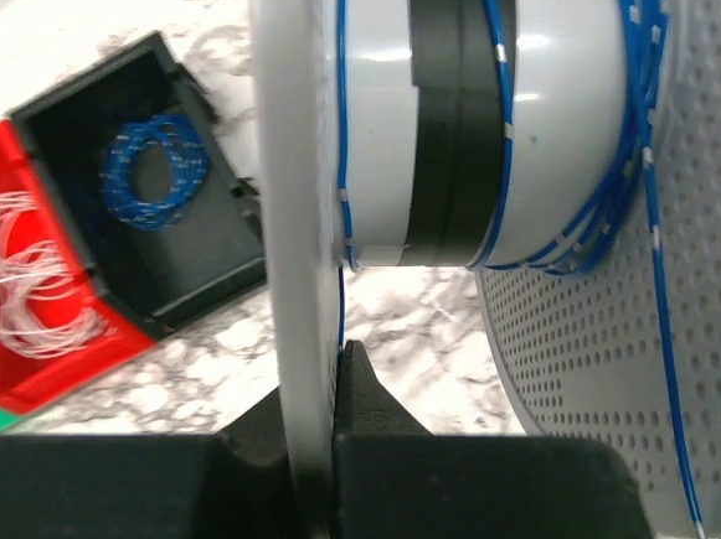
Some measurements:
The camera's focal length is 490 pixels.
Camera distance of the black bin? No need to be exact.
About 39 cm.
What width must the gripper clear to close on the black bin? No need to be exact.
Maybe 11 cm.
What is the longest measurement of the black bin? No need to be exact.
Roughly 18 cm at its longest.
